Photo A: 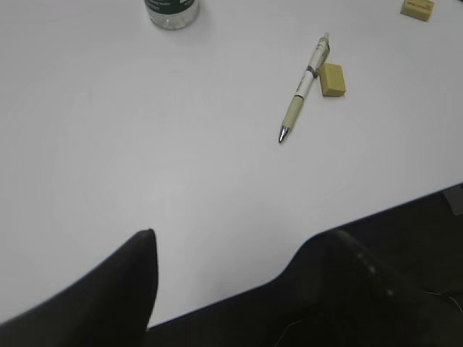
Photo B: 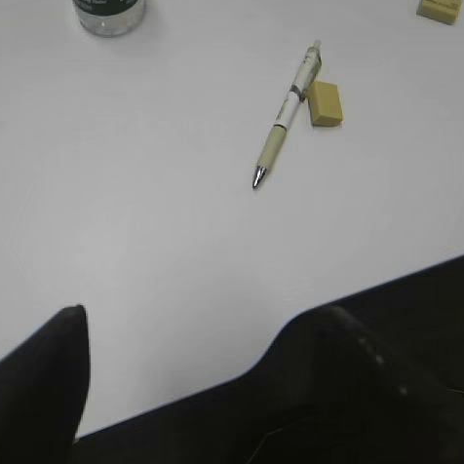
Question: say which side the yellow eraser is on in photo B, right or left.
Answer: Right

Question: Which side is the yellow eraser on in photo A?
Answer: Right

